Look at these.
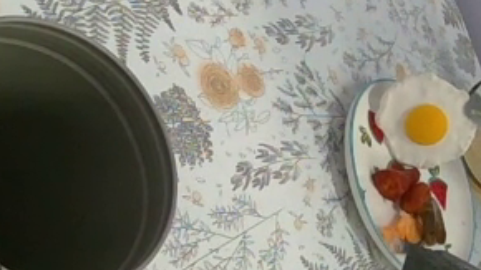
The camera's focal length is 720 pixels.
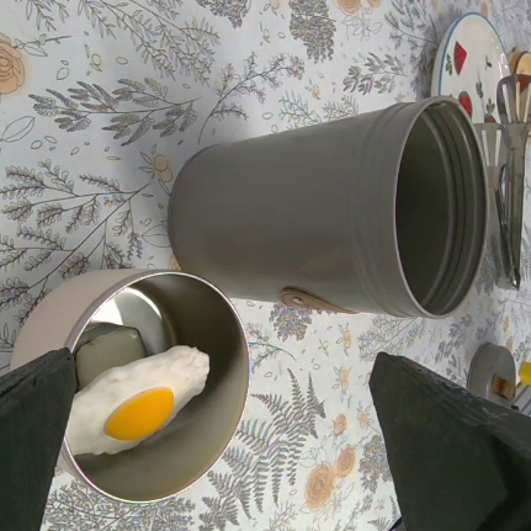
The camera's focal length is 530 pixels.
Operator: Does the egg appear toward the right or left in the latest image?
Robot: left
